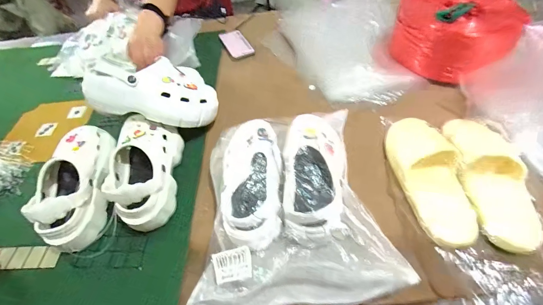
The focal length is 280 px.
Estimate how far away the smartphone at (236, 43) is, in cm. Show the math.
Edges: (219, 34), (254, 54)
True size across the line of sight ≈ 12.6 cm
Size in pixels = sqrt((254 - 219)^2 + (54 - 34)^2) = 40 px
Distance from the camera = focal length * true size / size in pixels = 280 * 12.6 / 40 = 88.2 cm
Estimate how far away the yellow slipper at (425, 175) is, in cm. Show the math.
Edges: (404, 118), (468, 246)
True size across the line of sight ≈ 26.1 cm
Size in pixels = sqrt((468 - 404)^2 + (246 - 118)^2) = 143 px
Distance from the camera = focal length * true size / size in pixels = 280 * 26.1 / 143 = 51.1 cm
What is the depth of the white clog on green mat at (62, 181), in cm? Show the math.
Edges: (106, 130), (49, 245)
True size across the line of sight ≈ 24.7 cm
Size in pixels = sqrt((106 - 49)^2 + (245 - 130)^2) = 128 px
Distance from the camera = focal length * true size / size in pixels = 280 * 24.7 / 128 = 54.0 cm
